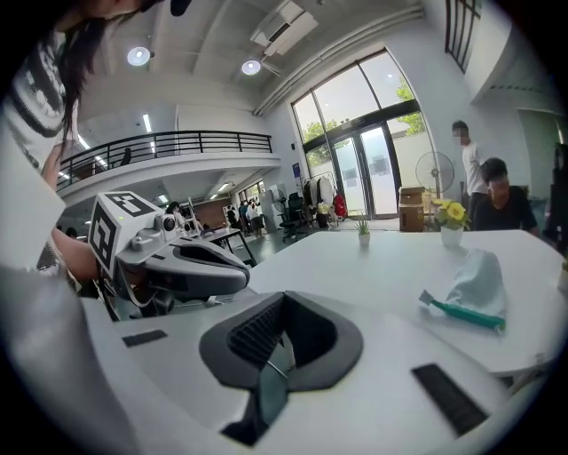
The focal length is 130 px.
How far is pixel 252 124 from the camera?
4.104m

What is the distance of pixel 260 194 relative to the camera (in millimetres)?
5267

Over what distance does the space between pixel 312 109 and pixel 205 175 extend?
395.1 cm

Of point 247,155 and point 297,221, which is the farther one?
point 247,155

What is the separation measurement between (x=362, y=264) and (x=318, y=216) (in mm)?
3401

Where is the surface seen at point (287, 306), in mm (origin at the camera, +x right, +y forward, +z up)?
(3, 95, -64)

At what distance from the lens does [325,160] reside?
12.239ft

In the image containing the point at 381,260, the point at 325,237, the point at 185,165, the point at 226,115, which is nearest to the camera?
the point at 381,260

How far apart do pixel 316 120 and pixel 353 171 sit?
1997mm

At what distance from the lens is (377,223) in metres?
2.868

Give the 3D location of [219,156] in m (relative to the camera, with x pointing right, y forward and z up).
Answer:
(-1.833, 3.371, 1.921)

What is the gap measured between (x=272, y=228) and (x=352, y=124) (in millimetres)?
4158

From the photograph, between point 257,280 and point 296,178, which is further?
point 296,178

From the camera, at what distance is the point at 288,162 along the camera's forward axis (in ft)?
14.219

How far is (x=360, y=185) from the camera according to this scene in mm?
3231

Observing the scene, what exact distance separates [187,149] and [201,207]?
8.956 feet

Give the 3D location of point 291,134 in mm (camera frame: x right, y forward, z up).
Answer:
(251, 3914, 2940)

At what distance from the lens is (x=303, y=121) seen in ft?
12.291

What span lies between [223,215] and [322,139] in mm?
4790

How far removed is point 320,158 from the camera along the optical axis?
3810mm

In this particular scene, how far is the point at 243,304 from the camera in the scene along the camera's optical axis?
0.079 meters

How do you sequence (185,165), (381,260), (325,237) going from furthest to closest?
(185,165) → (325,237) → (381,260)
